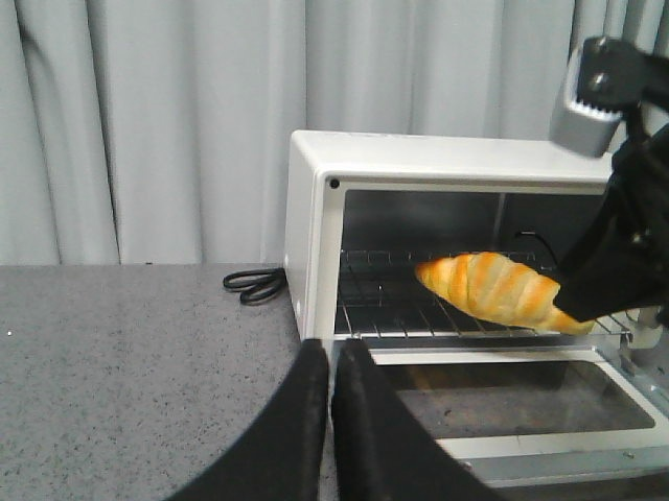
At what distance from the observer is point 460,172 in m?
0.419

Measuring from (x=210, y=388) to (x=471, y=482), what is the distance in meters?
0.429

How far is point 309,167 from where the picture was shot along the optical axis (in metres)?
0.427

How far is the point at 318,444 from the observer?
0.078 metres

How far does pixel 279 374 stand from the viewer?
48.0 centimetres

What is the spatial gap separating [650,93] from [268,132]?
1.664ft

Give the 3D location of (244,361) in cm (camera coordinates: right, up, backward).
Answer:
(-8.8, -13.0, -49.5)

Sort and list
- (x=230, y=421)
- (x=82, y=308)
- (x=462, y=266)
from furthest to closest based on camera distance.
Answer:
(x=82, y=308) → (x=462, y=266) → (x=230, y=421)

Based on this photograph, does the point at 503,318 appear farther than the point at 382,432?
Yes

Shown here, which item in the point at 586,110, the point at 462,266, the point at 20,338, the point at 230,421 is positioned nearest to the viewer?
the point at 586,110

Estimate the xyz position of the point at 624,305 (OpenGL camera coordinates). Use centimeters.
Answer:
(15.2, -4.1, -27.2)

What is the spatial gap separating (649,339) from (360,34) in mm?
478

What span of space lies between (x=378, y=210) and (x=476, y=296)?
0.253 metres

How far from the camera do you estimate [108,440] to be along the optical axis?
39.0 cm

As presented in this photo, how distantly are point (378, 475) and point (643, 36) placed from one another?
86.1cm

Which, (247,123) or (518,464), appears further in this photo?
(247,123)

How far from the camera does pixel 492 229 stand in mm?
689

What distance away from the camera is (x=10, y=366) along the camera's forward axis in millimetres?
470

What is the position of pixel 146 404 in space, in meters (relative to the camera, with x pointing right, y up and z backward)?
(-0.157, -0.148, -0.431)

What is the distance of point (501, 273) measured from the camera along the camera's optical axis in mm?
437

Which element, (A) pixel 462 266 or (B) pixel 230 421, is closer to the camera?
(B) pixel 230 421

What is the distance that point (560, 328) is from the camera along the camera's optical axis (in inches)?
17.18

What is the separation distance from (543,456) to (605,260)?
0.553 feet
